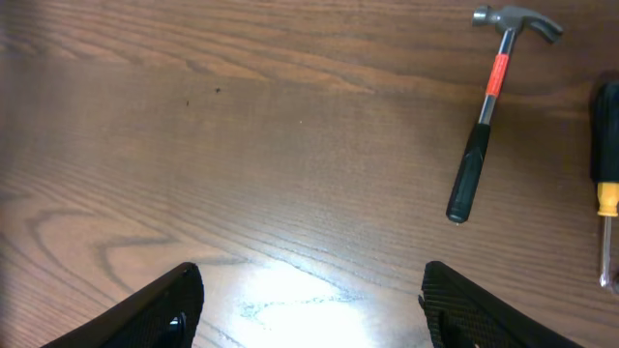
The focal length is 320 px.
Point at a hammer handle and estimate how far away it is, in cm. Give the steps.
Pixel: (471, 163)
Opposite edges: (455, 222), (482, 124)
Apparent span = sqrt((482 - 455)^2 + (222 - 124)^2) = 102 px
Physical span: about 8.1 cm
Depth = focal length * physical span / apparent span = 320 * 8.1 / 102 = 25.4 cm
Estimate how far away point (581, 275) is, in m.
0.231
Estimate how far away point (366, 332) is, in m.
0.267
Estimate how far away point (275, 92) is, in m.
0.314
